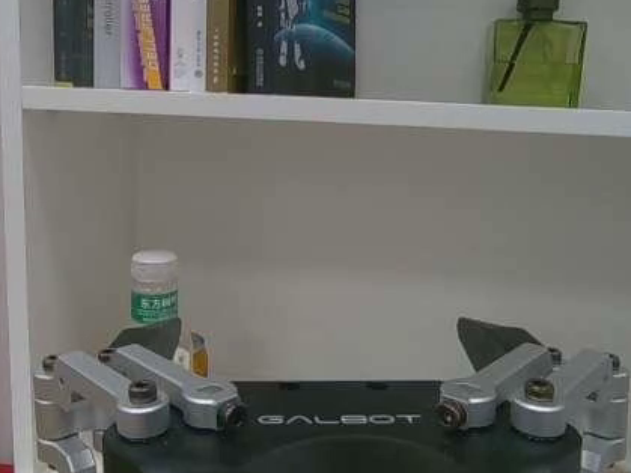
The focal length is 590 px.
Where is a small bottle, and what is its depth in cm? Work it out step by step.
Pixel: (536, 53)
Edge pixels: (491, 47), (583, 51)
Apparent size = √((583 - 491)² + (51 - 47)²) = 92 px
Real size ≈ 8.8 cm
Depth = focal length · real size / apparent size = 590 · 8.8 / 92 = 56.4 cm
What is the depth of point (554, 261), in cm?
65.0
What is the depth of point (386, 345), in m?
0.686
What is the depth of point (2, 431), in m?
0.771
